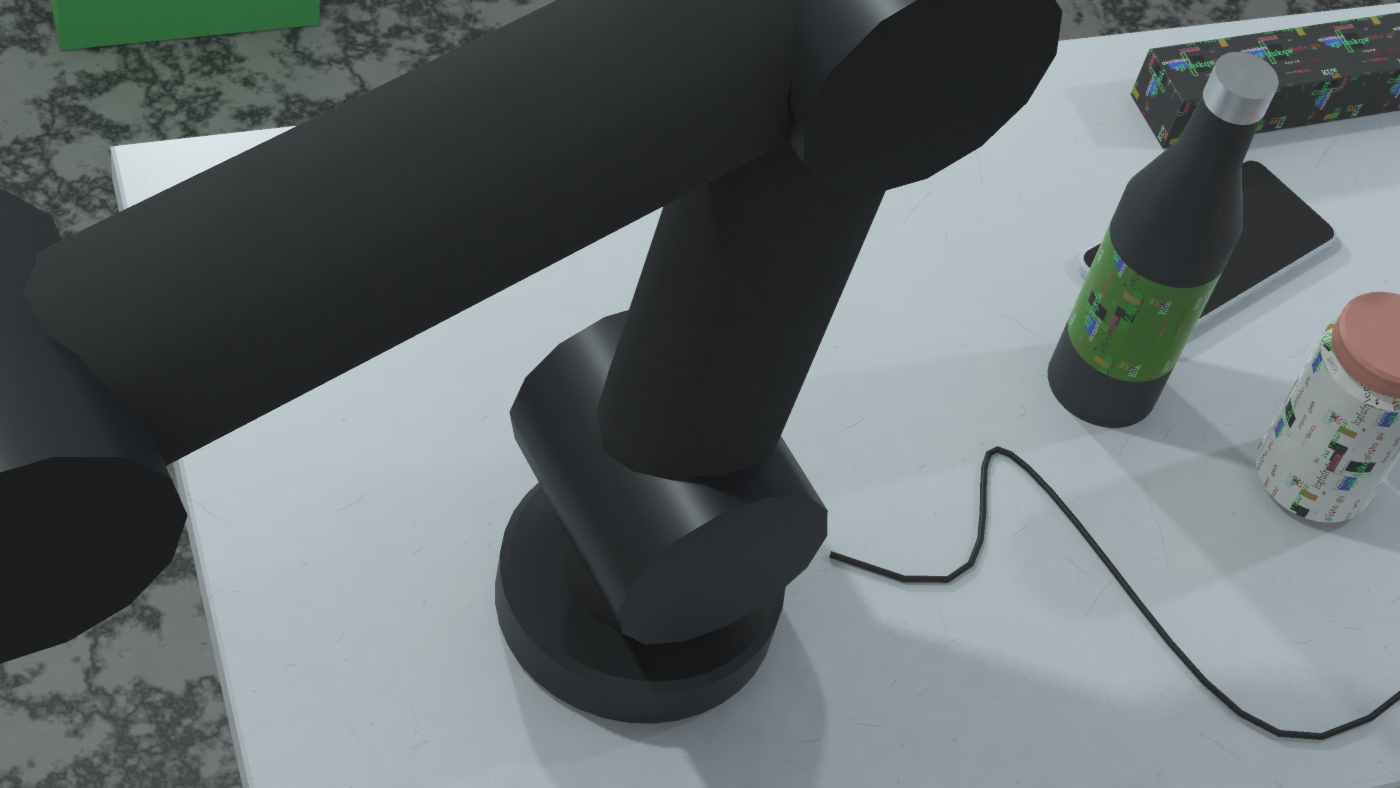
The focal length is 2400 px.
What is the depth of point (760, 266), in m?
0.90
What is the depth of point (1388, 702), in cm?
117.4
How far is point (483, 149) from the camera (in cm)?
76.3
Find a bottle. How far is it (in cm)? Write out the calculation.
Position in the image: (1162, 255)
Edges: (1115, 211), (1224, 265)
Size in the image = √((1224 − 1115)² + (265 − 211)²) = 122 px
True size ≈ 5.9 cm
Depth = focal length × true size ÷ size in the image = 2400 × 5.9 ÷ 122 = 116.1 cm
